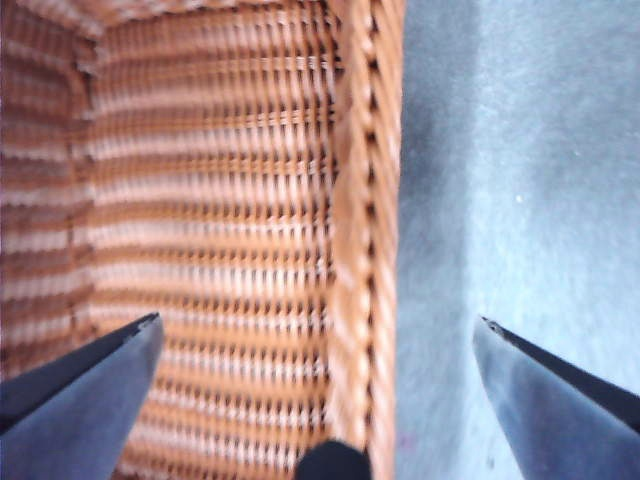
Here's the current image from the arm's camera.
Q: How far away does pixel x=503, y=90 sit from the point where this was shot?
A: 18.8cm
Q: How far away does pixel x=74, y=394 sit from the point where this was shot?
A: 8.6cm
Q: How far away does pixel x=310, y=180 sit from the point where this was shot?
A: 20.3cm
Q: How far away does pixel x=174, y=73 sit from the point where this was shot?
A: 21.4cm
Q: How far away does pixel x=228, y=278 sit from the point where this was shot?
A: 21.6cm
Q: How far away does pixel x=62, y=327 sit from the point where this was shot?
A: 22.1cm
